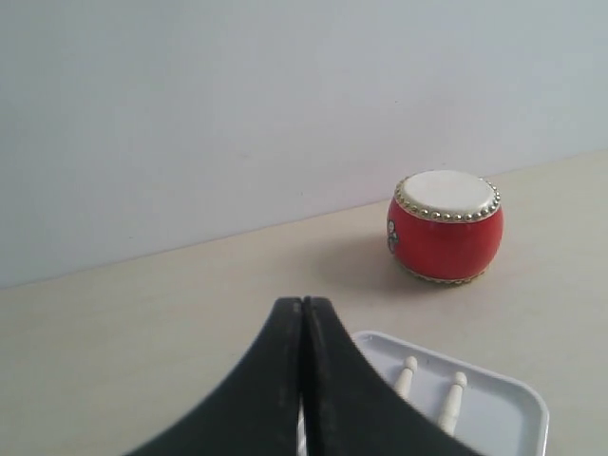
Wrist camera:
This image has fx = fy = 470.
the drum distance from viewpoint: 54 centimetres.
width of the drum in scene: 13 centimetres.
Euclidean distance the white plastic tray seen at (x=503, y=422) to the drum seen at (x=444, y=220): 21 centimetres.
